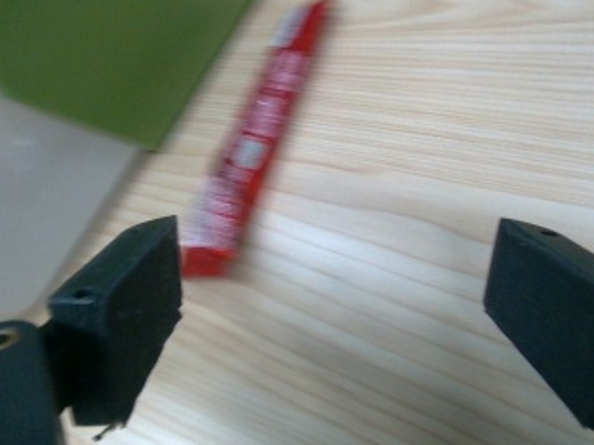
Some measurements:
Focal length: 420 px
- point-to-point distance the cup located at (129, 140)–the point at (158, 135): Not in the image.
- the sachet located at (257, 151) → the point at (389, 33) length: 86 mm.
